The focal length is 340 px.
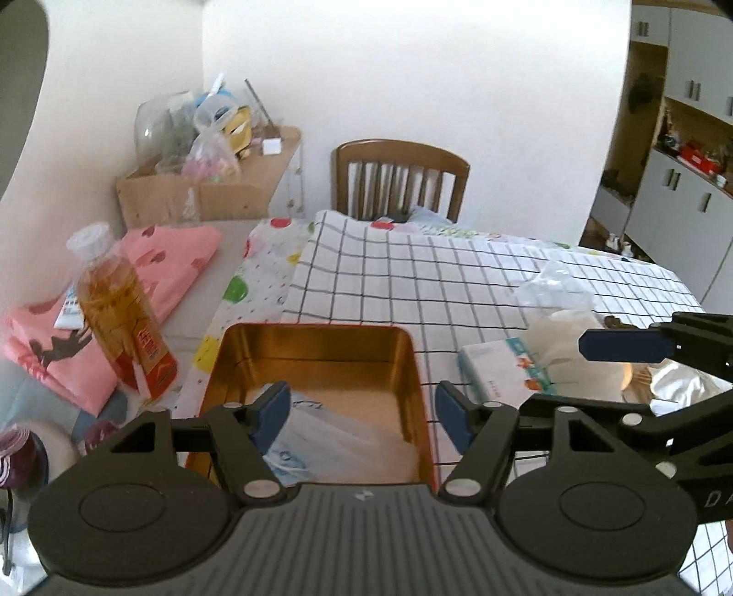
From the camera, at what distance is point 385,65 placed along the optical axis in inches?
37.50

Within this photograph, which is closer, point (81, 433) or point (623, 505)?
point (623, 505)

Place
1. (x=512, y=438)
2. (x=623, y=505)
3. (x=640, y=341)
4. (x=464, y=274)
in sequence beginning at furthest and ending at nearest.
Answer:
1. (x=464, y=274)
2. (x=640, y=341)
3. (x=512, y=438)
4. (x=623, y=505)

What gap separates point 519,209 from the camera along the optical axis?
4.306ft

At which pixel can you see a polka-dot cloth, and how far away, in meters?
(257, 275), 0.492 meters

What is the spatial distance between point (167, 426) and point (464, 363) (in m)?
0.339

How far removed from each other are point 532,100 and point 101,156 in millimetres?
1362

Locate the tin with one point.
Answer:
(316, 343)

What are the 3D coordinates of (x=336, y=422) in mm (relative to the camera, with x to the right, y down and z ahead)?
(-21, 93, 260)

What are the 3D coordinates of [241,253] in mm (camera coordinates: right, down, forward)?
(-199, -83, 532)

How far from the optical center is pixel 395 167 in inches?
44.84

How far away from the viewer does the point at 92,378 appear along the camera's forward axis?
0.300 m

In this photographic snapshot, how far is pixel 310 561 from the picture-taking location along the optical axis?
0.129 ft

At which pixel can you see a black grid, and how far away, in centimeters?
[434, 285], 50.0 centimeters

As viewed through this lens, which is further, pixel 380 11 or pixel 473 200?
pixel 473 200

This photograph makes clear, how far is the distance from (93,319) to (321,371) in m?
0.241

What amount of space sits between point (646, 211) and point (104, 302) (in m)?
3.071

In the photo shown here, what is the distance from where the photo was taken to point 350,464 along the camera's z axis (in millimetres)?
243

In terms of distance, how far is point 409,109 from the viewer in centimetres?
105.8

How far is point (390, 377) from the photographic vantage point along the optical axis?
0.363m
